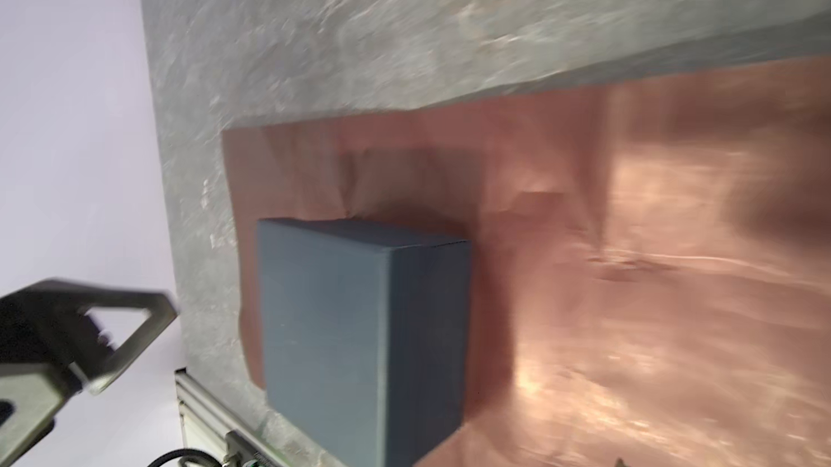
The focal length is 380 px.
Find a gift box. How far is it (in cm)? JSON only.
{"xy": [326, 348], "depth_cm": 21.7}
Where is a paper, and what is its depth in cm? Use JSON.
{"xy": [723, 331], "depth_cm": 16.5}
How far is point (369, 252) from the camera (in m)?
0.184
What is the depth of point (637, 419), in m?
0.192
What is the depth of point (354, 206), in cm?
30.4
